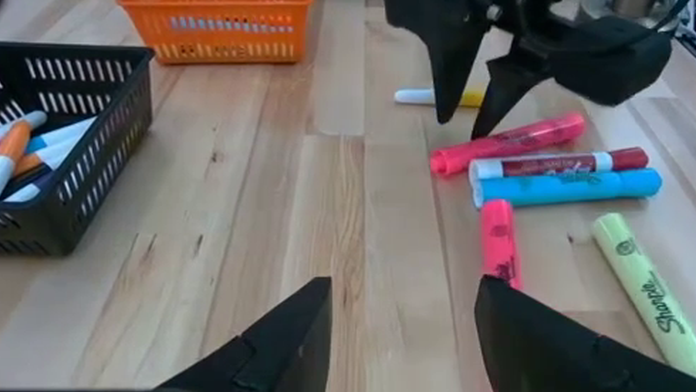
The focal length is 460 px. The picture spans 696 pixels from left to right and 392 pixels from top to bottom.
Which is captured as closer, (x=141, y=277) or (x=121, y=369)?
(x=121, y=369)

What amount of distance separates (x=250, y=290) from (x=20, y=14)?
1.436 feet

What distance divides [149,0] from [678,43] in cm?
50.7

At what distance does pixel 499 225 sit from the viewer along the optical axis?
24.6 centimetres

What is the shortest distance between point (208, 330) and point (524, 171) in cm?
20.4

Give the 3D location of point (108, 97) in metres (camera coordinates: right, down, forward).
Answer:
(-0.167, -0.069, 0.331)

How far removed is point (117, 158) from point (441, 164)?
0.665 ft

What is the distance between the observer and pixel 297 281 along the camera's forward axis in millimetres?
241

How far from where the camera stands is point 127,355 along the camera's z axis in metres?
0.211

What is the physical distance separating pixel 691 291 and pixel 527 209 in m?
0.096

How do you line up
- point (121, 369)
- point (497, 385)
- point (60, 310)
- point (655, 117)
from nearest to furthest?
point (497, 385), point (121, 369), point (60, 310), point (655, 117)

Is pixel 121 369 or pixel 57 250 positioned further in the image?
pixel 57 250

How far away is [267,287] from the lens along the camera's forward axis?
238 millimetres

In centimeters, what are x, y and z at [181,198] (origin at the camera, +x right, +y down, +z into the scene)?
(-10.2, 0.2, 28.8)

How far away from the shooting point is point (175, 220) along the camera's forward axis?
0.896ft

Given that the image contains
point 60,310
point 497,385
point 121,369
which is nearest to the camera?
point 497,385

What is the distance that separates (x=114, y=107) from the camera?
0.905ft

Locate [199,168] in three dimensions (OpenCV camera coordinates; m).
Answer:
(-0.097, -0.018, 0.308)

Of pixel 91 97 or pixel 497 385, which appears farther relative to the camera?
pixel 91 97

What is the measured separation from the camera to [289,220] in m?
0.273

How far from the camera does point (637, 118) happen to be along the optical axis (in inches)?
13.97

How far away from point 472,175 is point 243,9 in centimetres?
22.4

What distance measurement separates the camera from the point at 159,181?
29.9 centimetres
